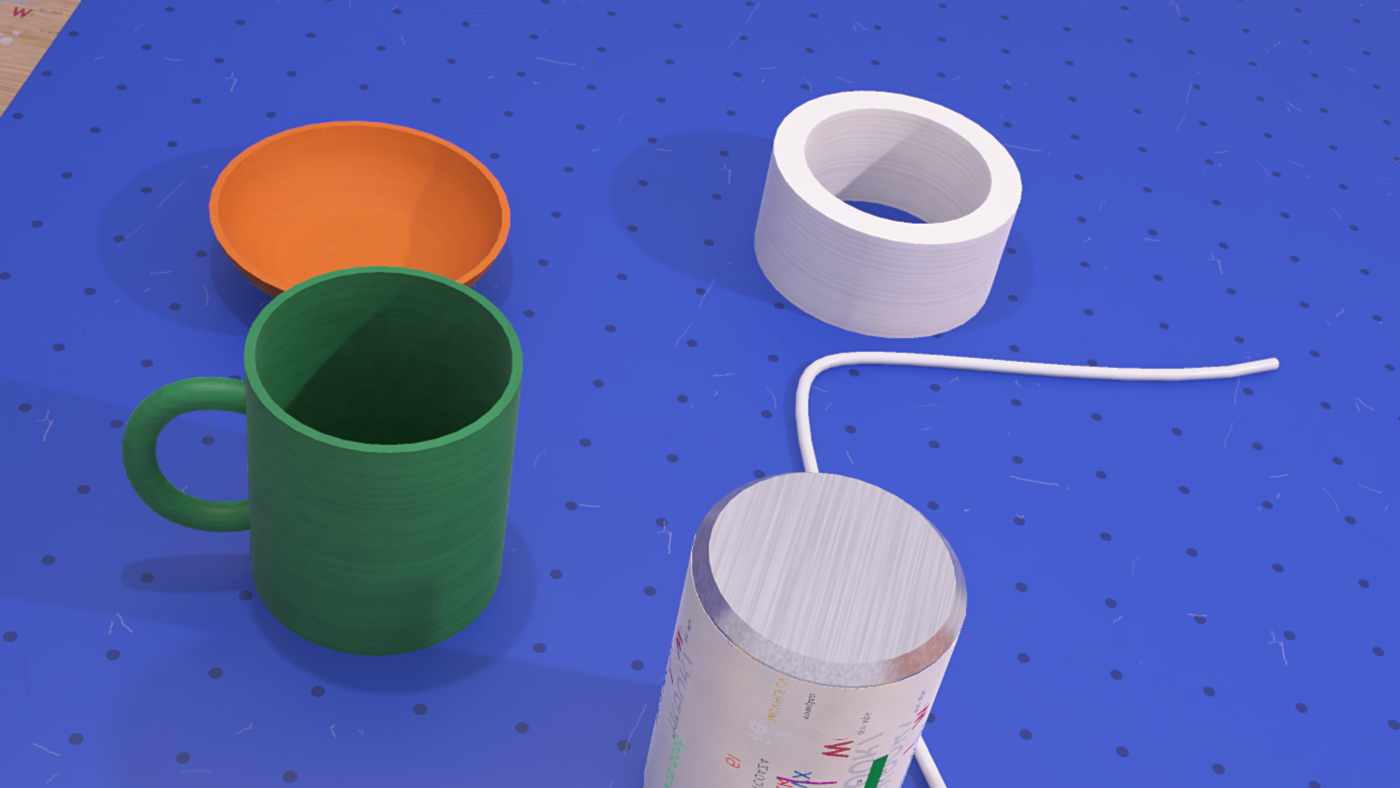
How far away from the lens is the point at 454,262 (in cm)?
70.6

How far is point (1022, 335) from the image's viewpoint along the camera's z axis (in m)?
0.735

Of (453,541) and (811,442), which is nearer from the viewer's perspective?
(453,541)

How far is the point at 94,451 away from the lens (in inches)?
24.35

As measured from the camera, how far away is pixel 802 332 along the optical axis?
0.717 meters

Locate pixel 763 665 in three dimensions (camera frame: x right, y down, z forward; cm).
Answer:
(1.6, 6.8, 45.9)

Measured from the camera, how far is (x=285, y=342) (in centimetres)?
56.3

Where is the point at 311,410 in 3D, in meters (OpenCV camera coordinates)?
(-0.126, 0.005, 0.594)

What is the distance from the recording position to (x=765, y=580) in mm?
473

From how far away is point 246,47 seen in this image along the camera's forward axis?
80.1 cm

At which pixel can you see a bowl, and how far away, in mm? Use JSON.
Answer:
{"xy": [357, 205], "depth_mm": 725}

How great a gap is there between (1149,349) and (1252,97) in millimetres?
218

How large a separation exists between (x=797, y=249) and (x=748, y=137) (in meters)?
0.111

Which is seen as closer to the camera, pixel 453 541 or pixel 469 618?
pixel 453 541

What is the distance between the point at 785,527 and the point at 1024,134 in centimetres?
40.6

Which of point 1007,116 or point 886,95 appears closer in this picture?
point 886,95

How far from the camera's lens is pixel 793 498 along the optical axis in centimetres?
49.6

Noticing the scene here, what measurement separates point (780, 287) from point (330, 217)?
18.0 cm
